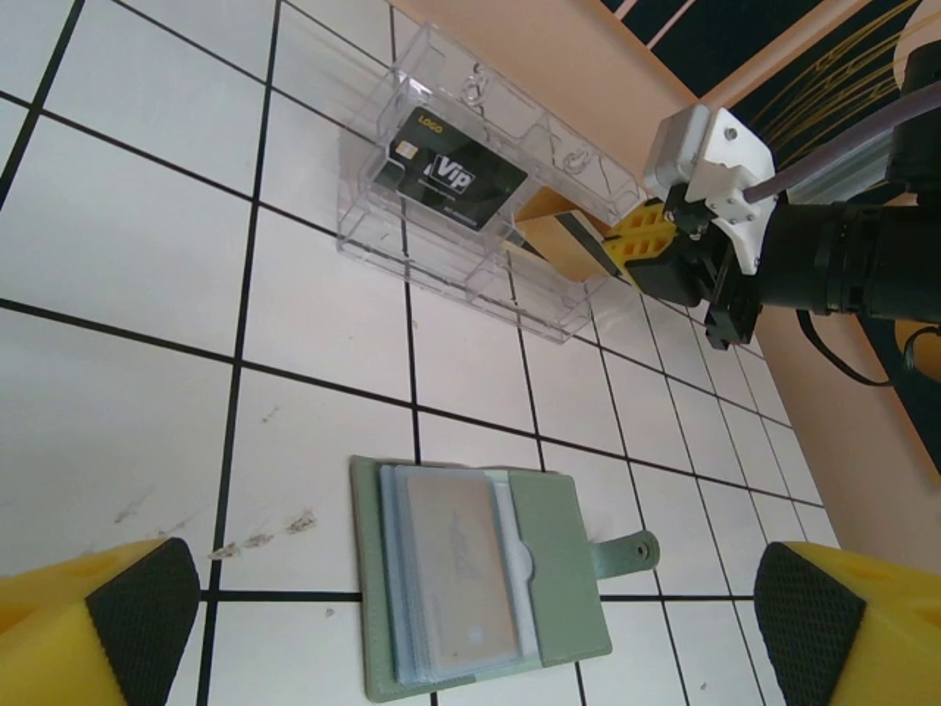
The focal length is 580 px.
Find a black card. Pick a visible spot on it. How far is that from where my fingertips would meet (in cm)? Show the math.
Where the fingertips would meet: at (476, 568), depth ≈ 9.4 cm
Black card: at (452, 175), depth ≈ 36.6 cm
Forward = object depth − fingertip depth = 36.6 − 9.4 = 27.2 cm
Right of the fingertips ≈ -1.1 cm
Down from the fingertips ≈ -14.8 cm
Total distance = √(forward² + right² + down²) = √(27.2² + (-1.1)² + (-14.8)²) = 31.0 cm
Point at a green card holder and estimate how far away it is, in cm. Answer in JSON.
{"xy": [569, 565], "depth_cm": 33.7}
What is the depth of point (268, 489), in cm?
24.7
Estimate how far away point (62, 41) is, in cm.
27.8
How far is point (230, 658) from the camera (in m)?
0.209
